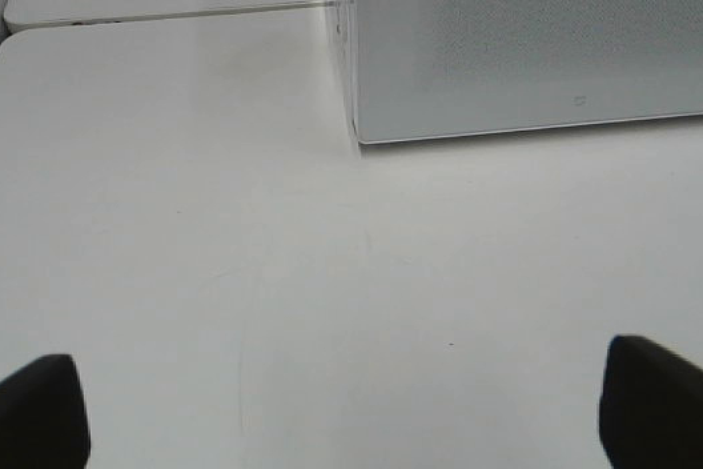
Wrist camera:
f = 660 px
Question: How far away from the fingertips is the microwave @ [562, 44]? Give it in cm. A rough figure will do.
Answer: 43 centimetres

